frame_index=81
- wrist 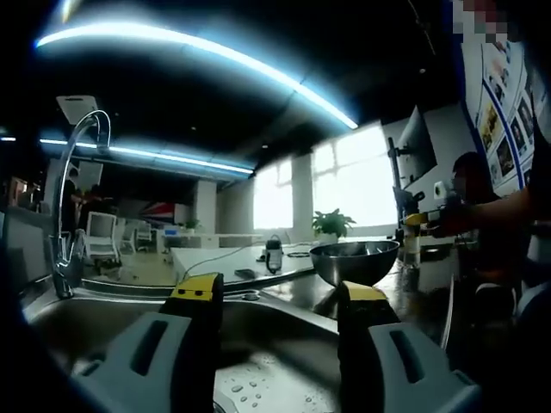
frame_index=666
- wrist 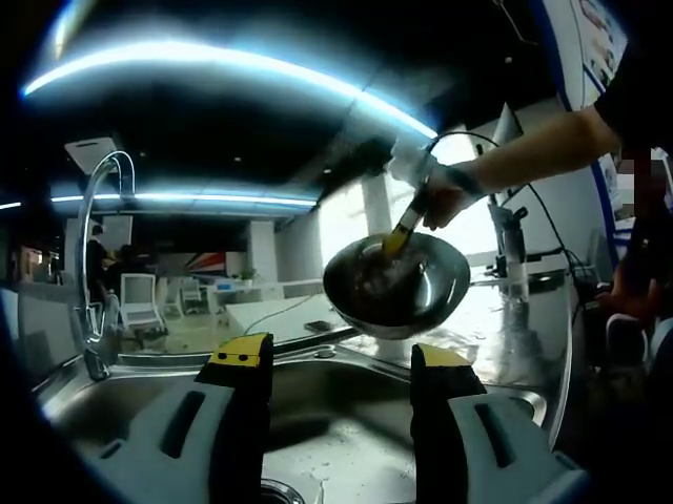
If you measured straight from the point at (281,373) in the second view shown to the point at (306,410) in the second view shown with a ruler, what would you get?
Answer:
They're about 3.7 inches apart.
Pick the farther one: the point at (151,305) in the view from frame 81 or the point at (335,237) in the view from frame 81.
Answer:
The more distant is the point at (335,237) in the view from frame 81.
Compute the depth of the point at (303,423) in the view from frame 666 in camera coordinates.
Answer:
Depth: 12.6 inches.
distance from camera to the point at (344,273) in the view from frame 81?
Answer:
Somewhere near 12.1 inches.
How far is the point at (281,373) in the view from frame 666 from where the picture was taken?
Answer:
Depth: 13.2 inches.
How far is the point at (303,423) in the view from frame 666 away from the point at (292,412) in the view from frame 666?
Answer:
1.3 inches
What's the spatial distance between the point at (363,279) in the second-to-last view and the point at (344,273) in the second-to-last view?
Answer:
Looks like 1.6 inches.
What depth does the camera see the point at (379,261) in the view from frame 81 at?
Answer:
Roughly 11.4 inches from the viewpoint.
